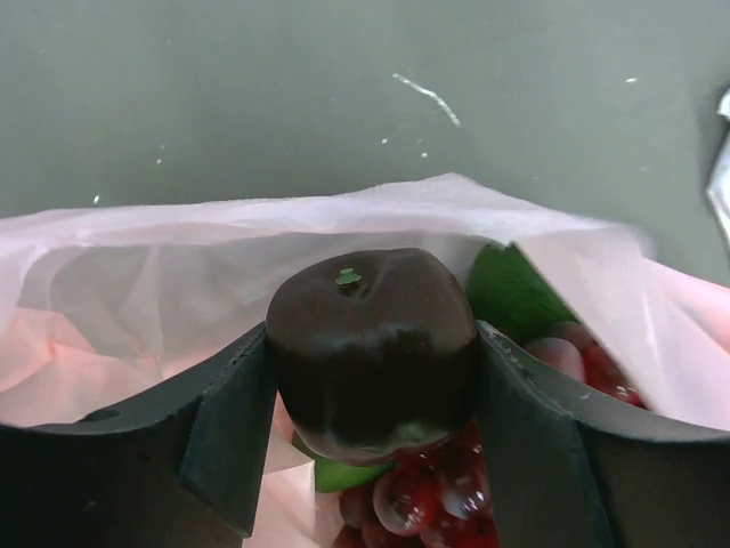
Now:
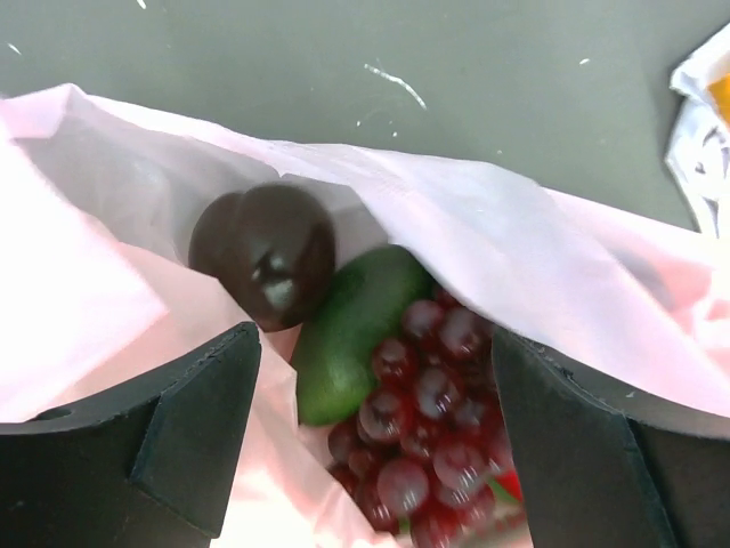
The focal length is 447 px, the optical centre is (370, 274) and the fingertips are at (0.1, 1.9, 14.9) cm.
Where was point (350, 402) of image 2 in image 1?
[365, 475]
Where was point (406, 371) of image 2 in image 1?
[433, 454]
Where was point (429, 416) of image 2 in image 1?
[454, 515]
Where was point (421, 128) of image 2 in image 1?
[454, 147]
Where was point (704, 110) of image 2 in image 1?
out of view
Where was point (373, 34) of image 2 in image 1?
[404, 39]
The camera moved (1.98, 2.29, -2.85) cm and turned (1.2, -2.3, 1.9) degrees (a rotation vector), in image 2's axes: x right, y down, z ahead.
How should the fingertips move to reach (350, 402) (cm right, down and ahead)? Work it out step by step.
Same point in image 1: (365, 475)
Lens distortion: small
With the camera's turn undone = (365, 475) rotated by (-1.2, 2.3, -1.9) degrees = (390, 486)
Parallax in y = 486 − 402 = 84 px
Pixels from centre = 486 − 274 = 212 px
Depth = (focal length × move down − pixels from centre × move ahead) / parallax = (447 × 2.29 − 212 × (-2.85)) / 84 = (1023.63 − (-604.2)) / 84 = 1627.83 / 84 = 19.4 cm
Right of the camera = (x − centre x) × depth / focal length = (350 − 370) × 19.4 / 447 = -0.9 cm
Down from the camera = (y − centre y) × depth / focal length = (402 − 274) × 19.4 / 447 = 5.6 cm
From the fingertips = (right, down, depth) − fingertips = (-0.9, 5.6, 19.4) − (0.1, 1.9, 14.9) = (-1.0, 3.7, 4.5) cm
Is that point where the fingertips would close? no
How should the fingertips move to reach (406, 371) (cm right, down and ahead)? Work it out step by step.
Same point in image 1: (433, 454)
Lens distortion: small
With the camera's turn undone = (433, 454) rotated by (-1.2, 2.3, -1.9) degrees = (458, 464)
Parallax in y = 464 − 371 = 93 px
Pixels from centre = 464 − 274 = 190 px
Depth = (focal length × move down − pixels from centre × move ahead) / parallax = (447 × 2.29 − 190 × (-2.85)) / 93 = (1023.63 − (-541.5)) / 93 = 1565.13 / 93 = 16.8 cm
Right of the camera = (x − centre x) × depth / focal length = (406 − 370) × 16.8 / 447 = 1.4 cm
Down from the camera = (y − centre y) × depth / focal length = (371 − 274) × 16.8 / 447 = 3.6 cm
From the fingertips = (right, down, depth) − fingertips = (1.4, 3.6, 16.8) − (0.1, 1.9, 14.9) = (1.3, 1.7, 1.9) cm
Is that point where the fingertips would close? no
